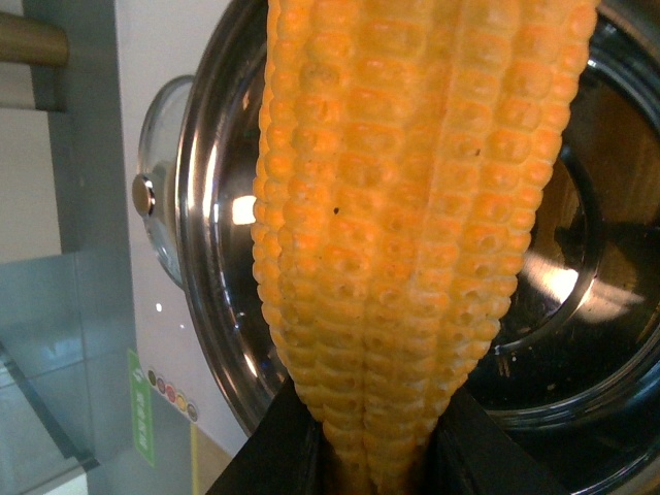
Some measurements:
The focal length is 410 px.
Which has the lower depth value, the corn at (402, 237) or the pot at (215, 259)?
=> the corn
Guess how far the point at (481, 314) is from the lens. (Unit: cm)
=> 6.5 centimetres
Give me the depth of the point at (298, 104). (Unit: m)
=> 0.061 metres
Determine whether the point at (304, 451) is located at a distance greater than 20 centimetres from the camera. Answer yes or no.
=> no
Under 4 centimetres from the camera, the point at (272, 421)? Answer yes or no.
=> no
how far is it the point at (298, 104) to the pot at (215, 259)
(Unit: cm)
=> 15.2 centimetres
